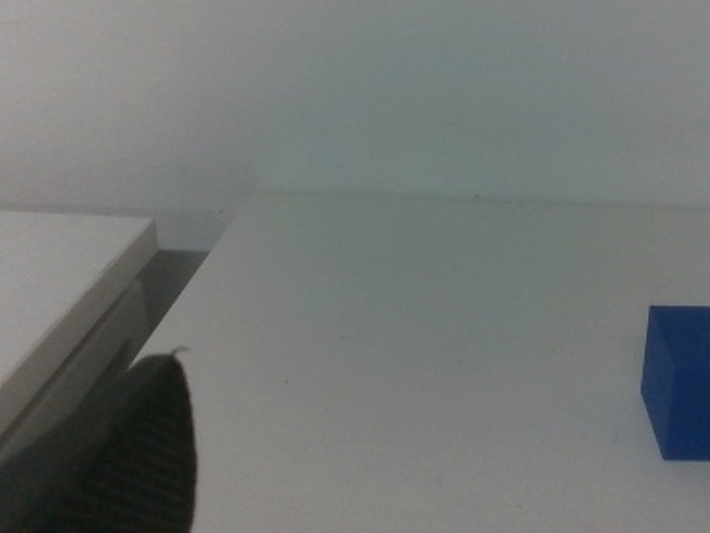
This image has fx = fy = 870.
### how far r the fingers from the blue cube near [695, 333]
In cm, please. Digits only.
30.8

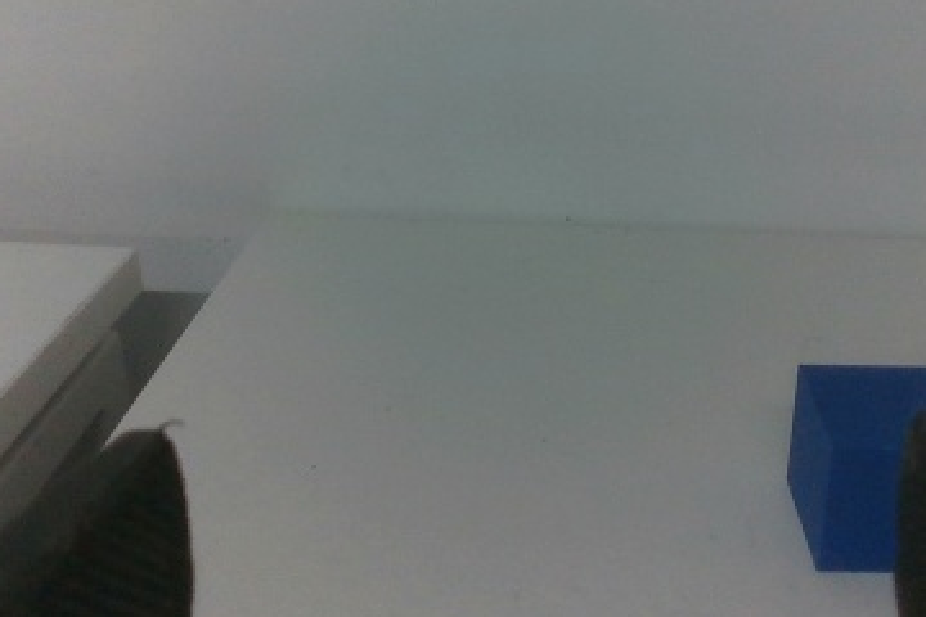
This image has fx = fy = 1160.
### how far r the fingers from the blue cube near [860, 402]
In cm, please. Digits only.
30.9

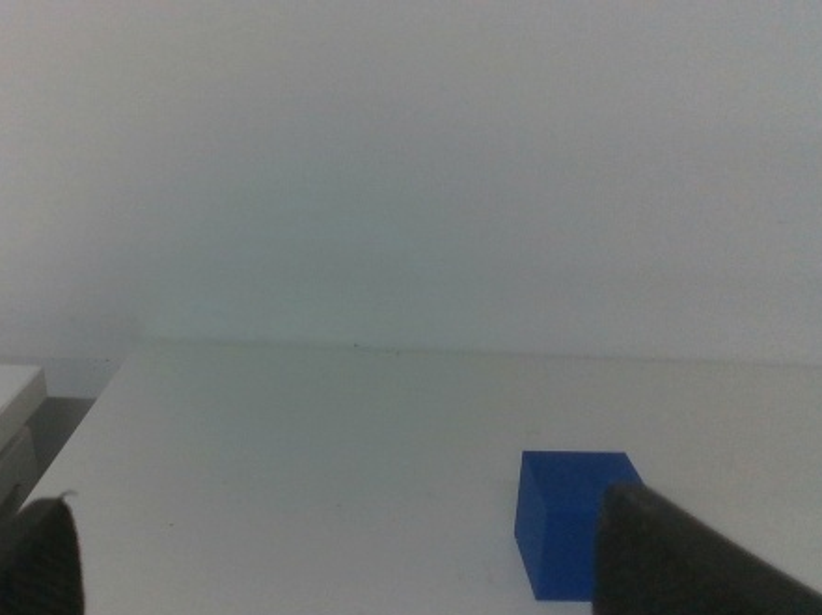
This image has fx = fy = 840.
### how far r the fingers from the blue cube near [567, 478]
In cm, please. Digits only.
30.8

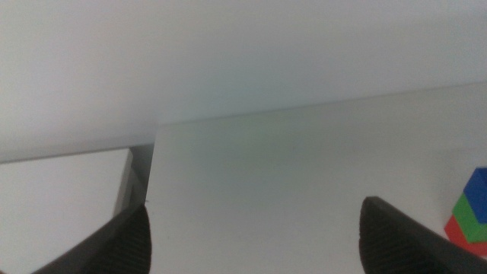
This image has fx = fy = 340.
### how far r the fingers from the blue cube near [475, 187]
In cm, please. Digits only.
43.0

